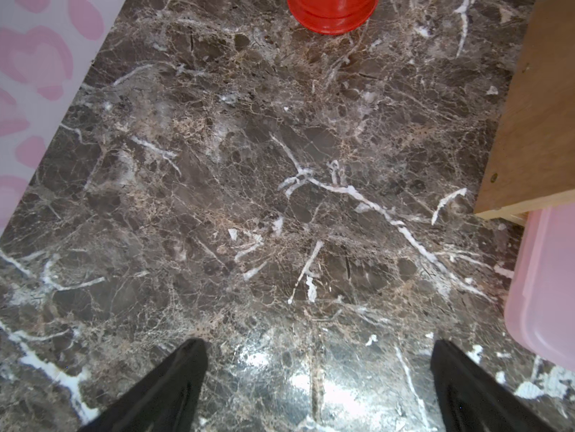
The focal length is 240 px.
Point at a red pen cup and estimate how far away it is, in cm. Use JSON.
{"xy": [328, 17], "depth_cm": 21.5}
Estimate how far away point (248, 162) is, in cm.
21.9
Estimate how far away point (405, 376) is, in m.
0.188
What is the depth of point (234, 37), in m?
0.236
